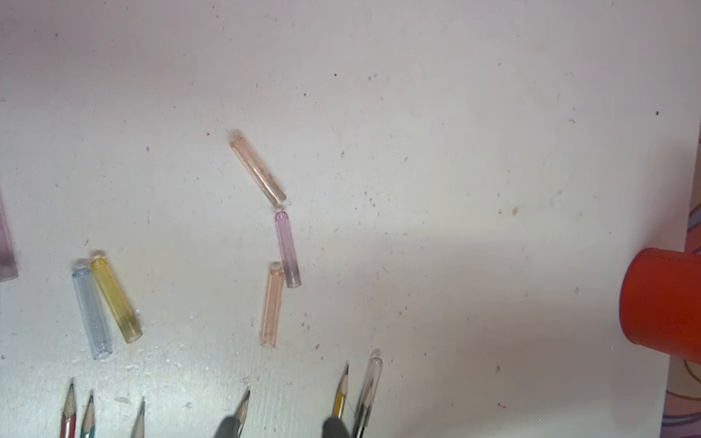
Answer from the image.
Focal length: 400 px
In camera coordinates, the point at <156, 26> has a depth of eight inches.
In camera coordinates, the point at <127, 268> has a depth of eight inches.
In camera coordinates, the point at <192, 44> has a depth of nine inches.
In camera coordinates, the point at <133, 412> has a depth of eight inches.
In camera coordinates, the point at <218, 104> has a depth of nine inches.
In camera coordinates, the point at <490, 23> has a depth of fourteen inches.
